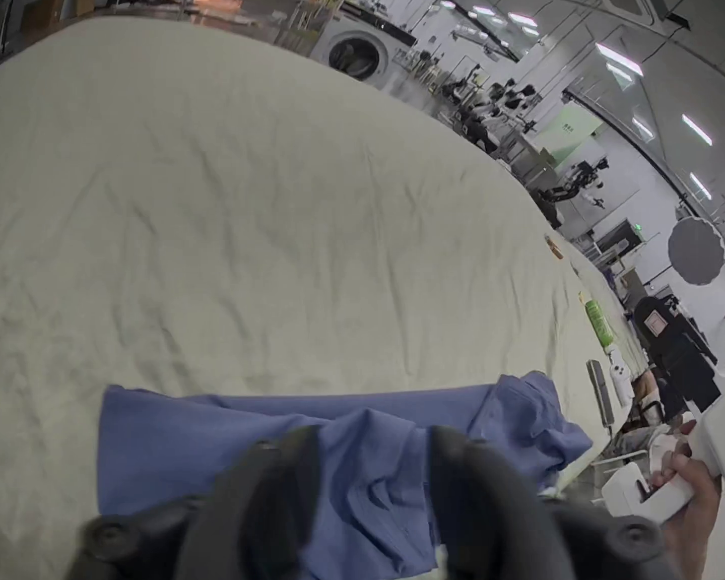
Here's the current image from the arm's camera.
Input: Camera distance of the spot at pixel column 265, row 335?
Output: 7.9in
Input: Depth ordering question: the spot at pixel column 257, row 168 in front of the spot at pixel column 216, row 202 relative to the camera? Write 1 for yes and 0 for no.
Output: 0
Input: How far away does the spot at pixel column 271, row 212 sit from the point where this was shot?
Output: 10.5in
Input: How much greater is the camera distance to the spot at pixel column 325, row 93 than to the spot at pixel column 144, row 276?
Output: 14.2in
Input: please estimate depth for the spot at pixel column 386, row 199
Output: 15.4in
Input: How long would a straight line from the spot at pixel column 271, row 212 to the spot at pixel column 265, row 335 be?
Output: 5.1in
